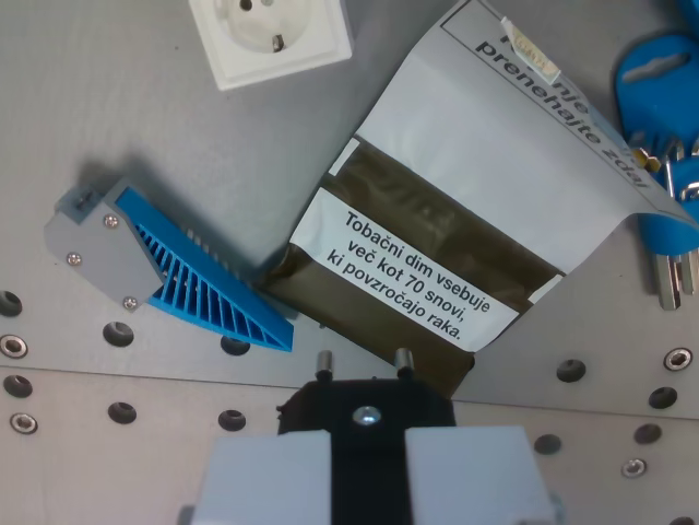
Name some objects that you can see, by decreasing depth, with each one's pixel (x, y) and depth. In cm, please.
- brown tobacco pouch: [381, 257], 37.1 cm
- blue hex key set: [656, 83], 33.7 cm
- white power socket: [246, 42], 29.0 cm

